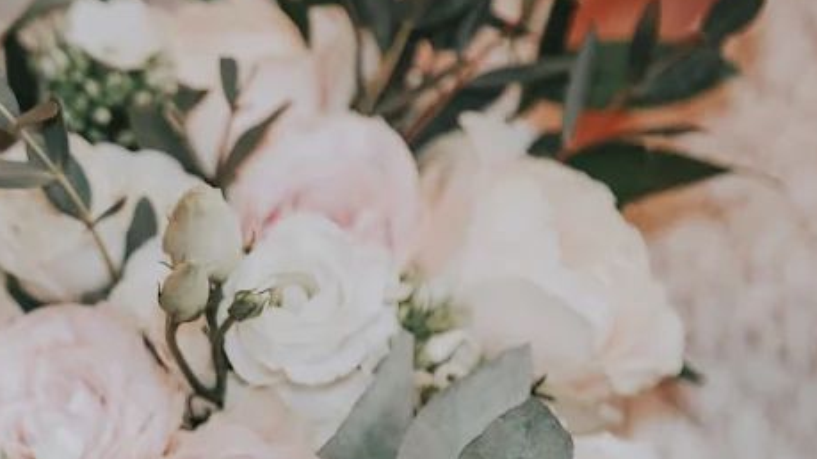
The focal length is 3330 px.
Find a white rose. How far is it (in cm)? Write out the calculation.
Position in the image: (547, 271)
Edges: (442, 139), (643, 390)
Apparent size = √((643 − 442)² + (390 − 139)²) = 322 px
Real size ≈ 7.1 cm
Distance from the camera = focal length × real size / apparent size = 3330 × 7.1 / 322 = 73.4 cm
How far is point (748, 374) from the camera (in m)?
0.872
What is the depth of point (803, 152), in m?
0.871
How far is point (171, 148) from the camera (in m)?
0.769
